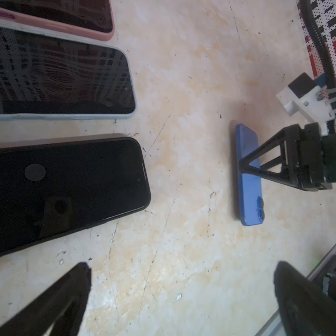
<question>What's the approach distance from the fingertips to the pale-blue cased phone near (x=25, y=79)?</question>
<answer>roughly 11.3 centimeters</answer>
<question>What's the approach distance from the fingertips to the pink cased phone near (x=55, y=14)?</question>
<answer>roughly 16.0 centimeters</answer>
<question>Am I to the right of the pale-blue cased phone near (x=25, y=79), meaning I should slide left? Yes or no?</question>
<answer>yes</answer>
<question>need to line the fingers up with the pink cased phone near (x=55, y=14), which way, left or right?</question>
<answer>left</answer>
